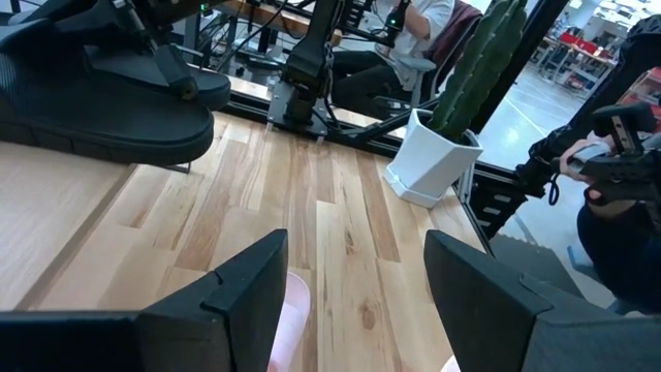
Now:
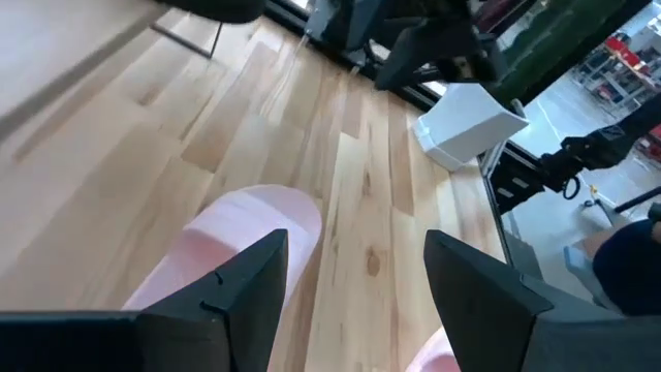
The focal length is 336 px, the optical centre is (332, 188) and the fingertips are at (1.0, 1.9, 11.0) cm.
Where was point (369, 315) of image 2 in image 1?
[372, 369]
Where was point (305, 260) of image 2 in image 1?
[300, 329]
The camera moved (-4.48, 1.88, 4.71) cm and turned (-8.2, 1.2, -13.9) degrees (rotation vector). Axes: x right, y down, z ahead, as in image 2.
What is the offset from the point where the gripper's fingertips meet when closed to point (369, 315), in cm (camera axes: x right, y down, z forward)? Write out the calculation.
Match in image 1: (372, 369)
Lens distortion: small
With the camera's turn undone = (372, 369) rotated by (8.2, -1.2, 13.9) degrees = (326, 314)
Parallax in x = 326 - 369 = -43 px
Pixels from centre = 326 - 332 = -6 px
Depth = (focal length × move right - pixels from centre × move ahead) / parallax = (336 × (-4.48) - (-6) × 4.71) / (-43) = (-1505.28 - (-28.26)) / (-43) = -1477.02 / (-43) = 34.3 cm
Right of the camera = (x - centre x) × depth / focal length = (369 - 332) × 34.3 / 336 = 3.8 cm
Down from the camera = (y - centre y) × depth / focal length = (315 - 188) × 34.3 / 336 = 13.0 cm
Offset = (right, down, depth) - fingertips = (3.8, 13.0, 34.3) - (1.0, 1.9, 11.0) = (2.8, 11.1, 23.3) cm
Would the fingertips close on that exact spot? no
